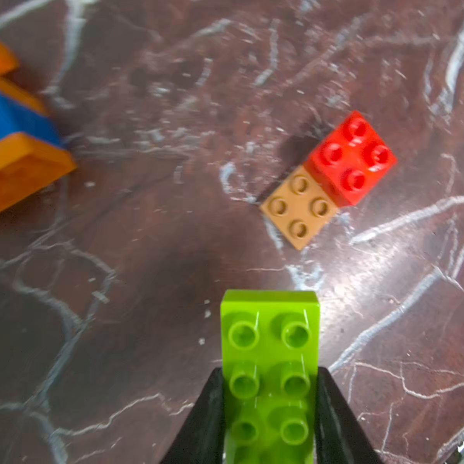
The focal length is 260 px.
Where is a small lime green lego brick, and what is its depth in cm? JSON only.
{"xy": [268, 321], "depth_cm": 8.0}
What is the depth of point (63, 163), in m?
0.13
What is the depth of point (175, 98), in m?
0.15
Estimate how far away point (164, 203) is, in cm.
14.7
